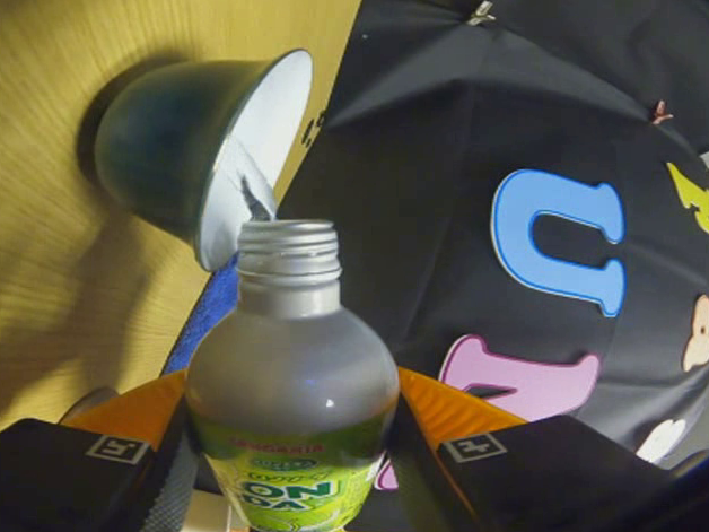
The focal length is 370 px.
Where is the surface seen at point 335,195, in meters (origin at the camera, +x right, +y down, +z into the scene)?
(-0.030, -0.136, 0.603)

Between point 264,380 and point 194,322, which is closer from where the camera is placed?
point 264,380

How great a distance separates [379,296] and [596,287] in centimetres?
39.8

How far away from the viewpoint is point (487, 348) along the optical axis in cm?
49.9

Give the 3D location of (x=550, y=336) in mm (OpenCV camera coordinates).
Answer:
(320, 132, 507)

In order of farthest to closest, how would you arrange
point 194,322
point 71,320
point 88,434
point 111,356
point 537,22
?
1. point 537,22
2. point 194,322
3. point 111,356
4. point 71,320
5. point 88,434

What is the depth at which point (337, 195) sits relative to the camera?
0.602 metres

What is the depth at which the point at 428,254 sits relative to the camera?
0.555 meters

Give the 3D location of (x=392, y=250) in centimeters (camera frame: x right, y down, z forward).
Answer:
(6.0, -2.7, 56.1)

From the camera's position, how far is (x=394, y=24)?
52.5 cm

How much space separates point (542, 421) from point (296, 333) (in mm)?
77

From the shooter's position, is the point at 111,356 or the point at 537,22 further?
the point at 537,22

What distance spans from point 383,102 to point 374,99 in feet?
0.059

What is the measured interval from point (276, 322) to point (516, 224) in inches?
21.22

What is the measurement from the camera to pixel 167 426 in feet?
0.274

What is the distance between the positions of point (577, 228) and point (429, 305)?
1.036 feet

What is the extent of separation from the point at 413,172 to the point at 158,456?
1.966 feet

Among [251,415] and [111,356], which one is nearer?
[251,415]

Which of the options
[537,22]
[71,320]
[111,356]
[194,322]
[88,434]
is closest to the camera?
[88,434]

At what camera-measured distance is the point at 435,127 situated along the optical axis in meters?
0.579

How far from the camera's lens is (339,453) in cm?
9.2

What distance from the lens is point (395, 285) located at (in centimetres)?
54.1

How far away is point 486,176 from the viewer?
1.874 ft
